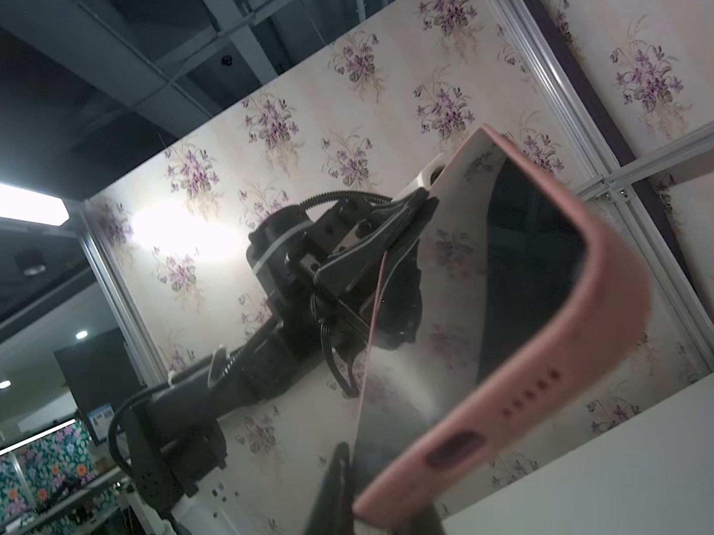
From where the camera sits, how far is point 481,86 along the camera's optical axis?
0.727m

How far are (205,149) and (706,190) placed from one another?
38.89 inches

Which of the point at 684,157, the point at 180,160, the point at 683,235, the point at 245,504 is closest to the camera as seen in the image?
the point at 245,504

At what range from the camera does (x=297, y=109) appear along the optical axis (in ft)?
2.540

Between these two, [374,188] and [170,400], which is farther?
[374,188]

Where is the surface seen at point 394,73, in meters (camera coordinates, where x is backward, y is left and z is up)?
(-0.752, -0.085, 0.401)

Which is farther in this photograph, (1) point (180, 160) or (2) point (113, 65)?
(2) point (113, 65)

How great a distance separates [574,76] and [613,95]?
0.082 m

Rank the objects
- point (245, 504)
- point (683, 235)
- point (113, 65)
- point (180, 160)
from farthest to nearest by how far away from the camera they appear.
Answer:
1. point (113, 65)
2. point (180, 160)
3. point (683, 235)
4. point (245, 504)

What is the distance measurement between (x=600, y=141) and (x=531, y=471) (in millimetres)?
642

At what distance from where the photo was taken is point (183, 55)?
239.0 cm

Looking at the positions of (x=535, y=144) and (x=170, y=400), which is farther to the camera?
(x=535, y=144)

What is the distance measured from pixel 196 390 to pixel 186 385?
0.053 ft

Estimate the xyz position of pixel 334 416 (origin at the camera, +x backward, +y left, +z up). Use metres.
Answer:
(-0.748, 0.046, -0.308)

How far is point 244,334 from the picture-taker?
2.546ft

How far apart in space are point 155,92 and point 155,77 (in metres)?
0.126

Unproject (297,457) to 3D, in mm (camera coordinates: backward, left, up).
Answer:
(-753, 128, -393)

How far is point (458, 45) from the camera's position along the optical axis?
28.93 inches

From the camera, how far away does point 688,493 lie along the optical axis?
42.8 centimetres

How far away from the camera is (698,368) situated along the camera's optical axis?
0.647 metres

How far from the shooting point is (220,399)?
14.49 inches

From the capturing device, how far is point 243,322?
0.777m

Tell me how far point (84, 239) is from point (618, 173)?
3.691ft
